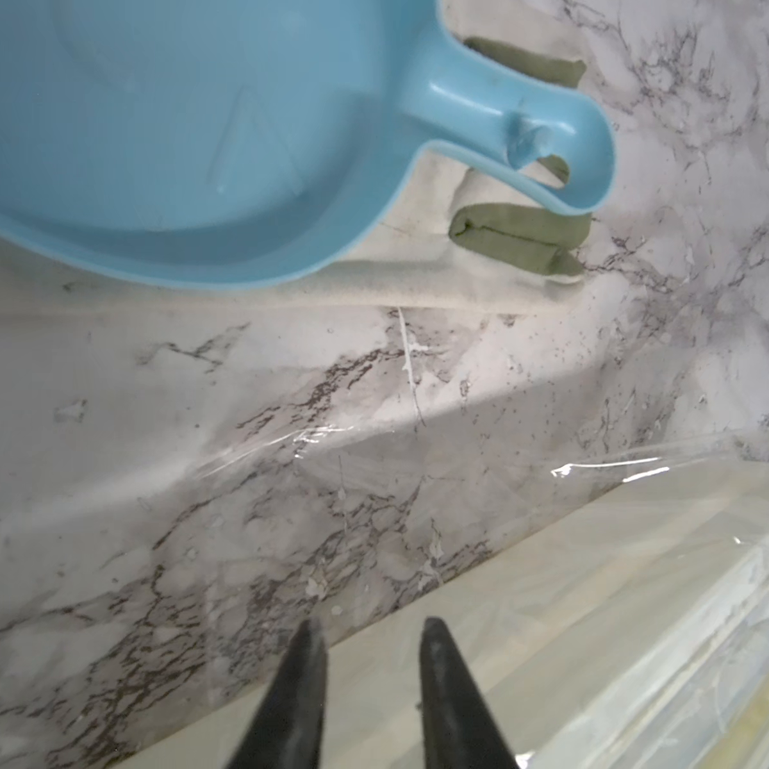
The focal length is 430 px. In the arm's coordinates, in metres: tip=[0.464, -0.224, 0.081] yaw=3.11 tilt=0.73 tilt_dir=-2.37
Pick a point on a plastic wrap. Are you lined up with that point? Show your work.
Plastic wrap: at (627, 677)
Going straight down, the gripper lands at: (270, 554)
Gap right in the image ≈ 0.080 m
Gap up in the image ≈ -0.025 m
Image right, in the arm's axes = (cos(yaw), sin(yaw)) = (cos(3.11), sin(3.11)) = (-1.000, 0.032)
Image up, in the arm's axes = (-sin(yaw), cos(yaw)) = (-0.032, -1.000)
Move = gap right × image right + gap up × image up = 0.080 × (-1.000, 0.032) + (-0.025) × (-0.032, -1.000) = (-0.079, 0.028) m
New position = tip + move = (0.464, -0.224) + (-0.079, 0.028) = (0.385, -0.196) m
Distance to move = √((-0.079)² + 0.028²) = 0.084 m
Lined up (within 0.02 m)? 0.084 ≥ 0.02, so no
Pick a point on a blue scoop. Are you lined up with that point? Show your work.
Blue scoop: at (174, 142)
Going straight down, the gripper lands at: (270, 554)
Gap right in the image ≈ -0.034 m
Gap up in the image ≈ 0.117 m
Image right, in the arm's axes = (cos(yaw), sin(yaw)) = (cos(3.11), sin(3.11)) = (-1.000, 0.032)
Image up, in the arm's axes = (-sin(yaw), cos(yaw)) = (-0.032, -1.000)
Move = gap right × image right + gap up × image up = -0.034 × (-1.000, 0.032) + 0.117 × (-0.032, -1.000) = (0.030, -0.118) m
New position = tip + move = (0.464, -0.224) + (0.030, -0.118) = (0.494, -0.342) m
Distance to move = √(0.030² + (-0.118)²) = 0.122 m
Lined up (within 0.02 m)? 0.122 ≥ 0.02, so no
